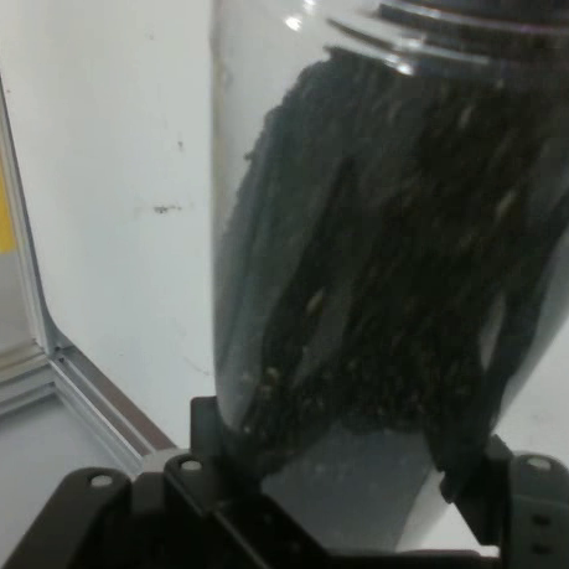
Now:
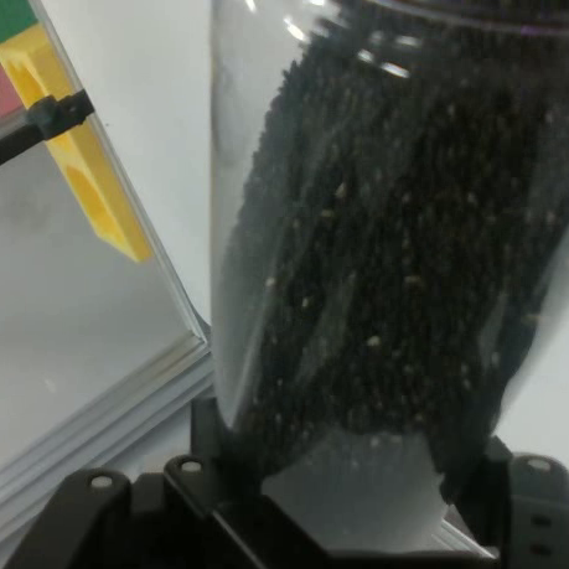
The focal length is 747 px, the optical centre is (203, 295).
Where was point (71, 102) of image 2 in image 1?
out of view
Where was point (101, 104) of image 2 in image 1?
[8, 69]
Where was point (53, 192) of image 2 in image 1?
out of view
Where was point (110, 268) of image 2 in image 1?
out of view
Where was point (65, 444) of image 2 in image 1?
out of view
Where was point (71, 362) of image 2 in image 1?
out of view
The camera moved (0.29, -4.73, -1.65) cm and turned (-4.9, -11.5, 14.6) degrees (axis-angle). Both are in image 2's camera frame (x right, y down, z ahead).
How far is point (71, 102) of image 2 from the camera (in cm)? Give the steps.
Match in image 1: out of view, so can't triangulate
Estimated depth ≈ 72.2 cm
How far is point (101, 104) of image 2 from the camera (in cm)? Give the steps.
Match in image 1: (8, 69)
Lens distortion: small
Without the rotation = (8, 69) rotated by (4.9, 11.5, -14.6) degrees = (100, 46)
Disparity in y = 46 − 104 = -58 px
Pixels from centre = 46 − 295 = -249 px
Depth = (focal length × move down − pixels from centre × move ahead) / disparity = (747 × (-4.73) − (-249) × (-1.65)) / (-58) = (-3533.31 − 410.85) / (-58) = -3944.16 / (-58) = 68.0 cm
